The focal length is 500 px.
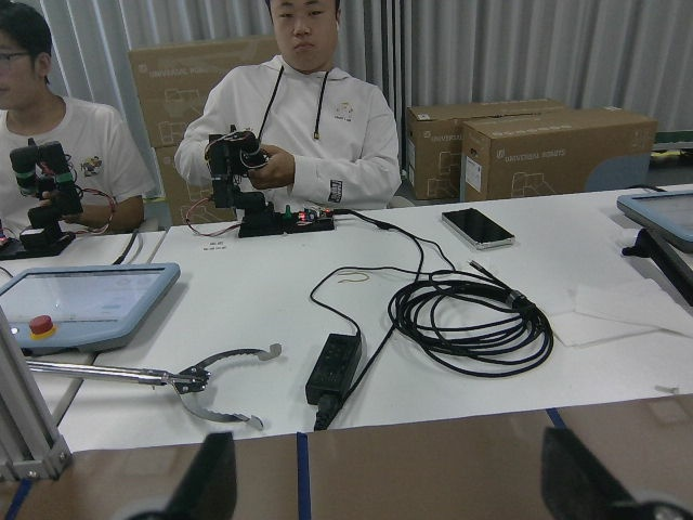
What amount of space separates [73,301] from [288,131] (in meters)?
0.72

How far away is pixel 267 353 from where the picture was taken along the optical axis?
0.68 meters

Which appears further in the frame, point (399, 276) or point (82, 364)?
point (399, 276)

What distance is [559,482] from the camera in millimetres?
134

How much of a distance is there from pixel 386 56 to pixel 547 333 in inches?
104.43

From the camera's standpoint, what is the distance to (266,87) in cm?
135.2

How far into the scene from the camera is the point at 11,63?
3.754ft

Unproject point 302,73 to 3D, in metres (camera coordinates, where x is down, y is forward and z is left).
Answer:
(-0.495, 1.349, 0.134)

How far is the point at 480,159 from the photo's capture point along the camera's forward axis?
8.508 feet

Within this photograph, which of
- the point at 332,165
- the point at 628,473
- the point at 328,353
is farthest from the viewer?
the point at 332,165

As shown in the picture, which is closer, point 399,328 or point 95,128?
point 399,328

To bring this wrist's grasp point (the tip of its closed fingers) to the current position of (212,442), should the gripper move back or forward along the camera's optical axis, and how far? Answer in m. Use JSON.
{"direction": "back", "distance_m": 0.023}

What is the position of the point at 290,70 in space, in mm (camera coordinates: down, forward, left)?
(-501, 1349, 166)

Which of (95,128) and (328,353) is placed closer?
(328,353)

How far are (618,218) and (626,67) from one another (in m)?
2.76

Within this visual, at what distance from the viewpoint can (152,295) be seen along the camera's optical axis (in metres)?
0.78

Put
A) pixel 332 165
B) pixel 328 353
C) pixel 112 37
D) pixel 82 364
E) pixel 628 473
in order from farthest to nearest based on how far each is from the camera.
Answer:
pixel 112 37
pixel 332 165
pixel 82 364
pixel 328 353
pixel 628 473

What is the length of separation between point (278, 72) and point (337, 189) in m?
0.38

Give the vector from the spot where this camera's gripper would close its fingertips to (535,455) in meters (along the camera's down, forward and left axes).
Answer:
(0.112, 0.274, -0.148)

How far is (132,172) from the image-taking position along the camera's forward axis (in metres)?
1.37

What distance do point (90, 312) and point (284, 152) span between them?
59.9 centimetres

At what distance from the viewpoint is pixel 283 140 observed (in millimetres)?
1325

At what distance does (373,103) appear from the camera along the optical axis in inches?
54.86

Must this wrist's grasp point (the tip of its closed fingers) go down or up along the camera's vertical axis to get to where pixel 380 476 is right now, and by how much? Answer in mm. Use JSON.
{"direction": "down", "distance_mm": 126}

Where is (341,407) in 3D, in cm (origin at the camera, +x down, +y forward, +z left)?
(17.9, 59.4, 1.3)

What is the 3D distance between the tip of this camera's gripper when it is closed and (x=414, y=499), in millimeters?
281

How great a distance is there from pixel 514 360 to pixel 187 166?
3.528 ft
